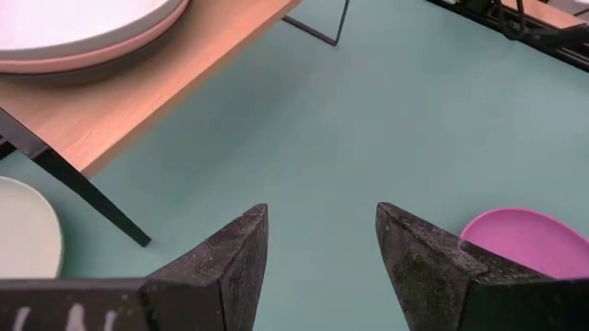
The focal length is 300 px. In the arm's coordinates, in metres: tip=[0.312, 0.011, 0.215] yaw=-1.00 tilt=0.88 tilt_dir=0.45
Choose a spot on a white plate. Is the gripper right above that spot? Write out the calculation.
White plate: pixel (31, 242)
Going straight down, the gripper lands at: (278, 296)
Offset right in the picture ≈ -0.243 m
Offset up in the picture ≈ 0.045 m
Picture right, in the arm's axes = (cos(yaw), sin(yaw)) = (cos(-1.00), sin(-1.00)) = (0.540, -0.841)
Picture up, in the arm's axes = (-sin(yaw), cos(yaw)) = (0.841, 0.540)
Move = offset right × picture right + offset up × picture up = -0.243 × (0.540, -0.841) + 0.045 × (0.841, 0.540) = (-0.093, 0.229) m
Target = tip + move = (0.312, 0.011) + (-0.093, 0.229) = (0.219, 0.240) m
Distance to move = √((-0.093)² + 0.229²) = 0.247 m
Lined up (within 0.02 m)? 0.247 ≥ 0.02, so no
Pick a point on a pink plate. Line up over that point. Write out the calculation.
Pink plate: pixel (516, 233)
Going straight down, the gripper lands at: (278, 296)
Offset right in the picture ≈ 0.275 m
Offset up in the picture ≈ 0.069 m
Picture right, in the arm's axes = (cos(yaw), sin(yaw)) = (cos(-1.00), sin(-1.00)) = (0.540, -0.841)
Picture up, in the arm's axes = (-sin(yaw), cos(yaw)) = (0.841, 0.540)
Move = offset right × picture right + offset up × picture up = 0.275 × (0.540, -0.841) + 0.069 × (0.841, 0.540) = (0.207, -0.194) m
Target = tip + move = (0.312, 0.011) + (0.207, -0.194) = (0.519, -0.183) m
Distance to move = √(0.207² + (-0.194)²) = 0.284 m
Already lined up (within 0.02 m)? 0.284 ≥ 0.02, so no
